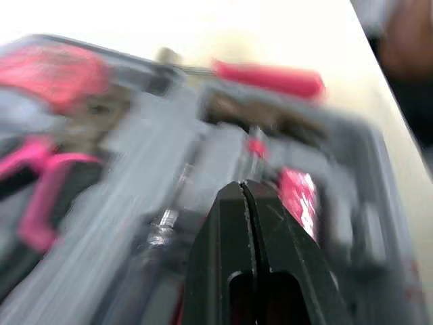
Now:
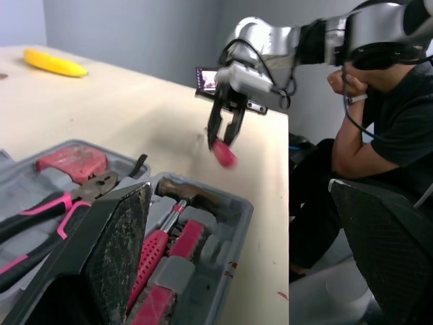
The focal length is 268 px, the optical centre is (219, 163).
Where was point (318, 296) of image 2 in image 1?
out of view
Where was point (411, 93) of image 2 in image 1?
out of view
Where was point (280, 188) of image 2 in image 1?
[382, 92]
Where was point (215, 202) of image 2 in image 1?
[311, 126]
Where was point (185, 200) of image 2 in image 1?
[258, 126]
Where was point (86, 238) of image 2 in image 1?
on the gripper
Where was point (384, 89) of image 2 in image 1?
out of view
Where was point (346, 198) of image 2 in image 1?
on the gripper
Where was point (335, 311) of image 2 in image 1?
out of view
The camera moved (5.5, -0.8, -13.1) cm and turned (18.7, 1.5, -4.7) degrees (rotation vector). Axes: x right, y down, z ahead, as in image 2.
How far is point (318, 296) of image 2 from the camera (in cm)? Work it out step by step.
Match in image 1: out of view, so can't triangulate
Depth ≈ 34.9 cm
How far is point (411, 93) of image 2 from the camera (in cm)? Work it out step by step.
Match in image 1: out of view, so can't triangulate
Depth ≈ 77.8 cm
